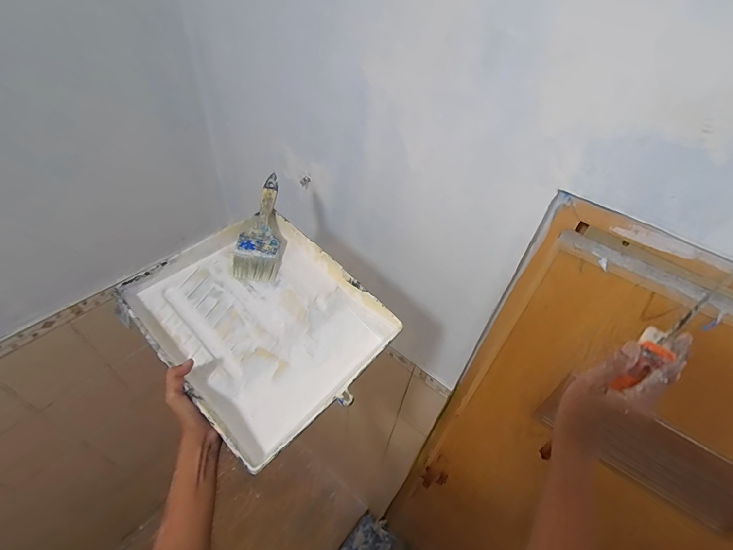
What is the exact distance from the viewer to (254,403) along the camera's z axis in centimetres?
53.3

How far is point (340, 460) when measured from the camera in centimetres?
207.5

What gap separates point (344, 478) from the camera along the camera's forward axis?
207.2cm

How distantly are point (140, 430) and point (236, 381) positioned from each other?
1174mm

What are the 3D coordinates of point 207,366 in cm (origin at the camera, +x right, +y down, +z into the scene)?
(-23.4, 13.4, 53.2)

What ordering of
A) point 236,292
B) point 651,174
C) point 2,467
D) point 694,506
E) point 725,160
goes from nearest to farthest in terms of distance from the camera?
point 725,160 → point 651,174 → point 236,292 → point 694,506 → point 2,467

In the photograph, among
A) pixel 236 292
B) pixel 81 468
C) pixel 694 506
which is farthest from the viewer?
pixel 81 468

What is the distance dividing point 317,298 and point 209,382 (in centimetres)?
21.2

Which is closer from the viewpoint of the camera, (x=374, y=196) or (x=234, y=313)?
(x=234, y=313)

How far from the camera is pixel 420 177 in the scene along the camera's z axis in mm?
709

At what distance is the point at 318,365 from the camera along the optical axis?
581 mm

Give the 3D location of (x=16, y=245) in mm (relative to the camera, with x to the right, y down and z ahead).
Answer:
(-679, -57, 700)

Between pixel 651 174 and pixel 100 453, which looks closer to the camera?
pixel 651 174

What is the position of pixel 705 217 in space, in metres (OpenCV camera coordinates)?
(0.397, -0.067, 0.423)

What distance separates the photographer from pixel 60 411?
1.144m

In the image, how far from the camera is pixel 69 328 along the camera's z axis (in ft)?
3.340

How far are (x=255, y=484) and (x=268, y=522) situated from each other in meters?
0.199

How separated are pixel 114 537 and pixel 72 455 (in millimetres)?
406

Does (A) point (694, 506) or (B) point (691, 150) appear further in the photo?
(A) point (694, 506)

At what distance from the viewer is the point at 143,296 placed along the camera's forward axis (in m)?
0.562

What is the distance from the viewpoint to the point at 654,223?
1.496 ft

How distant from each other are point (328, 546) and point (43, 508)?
4.298 feet

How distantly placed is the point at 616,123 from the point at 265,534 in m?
2.286
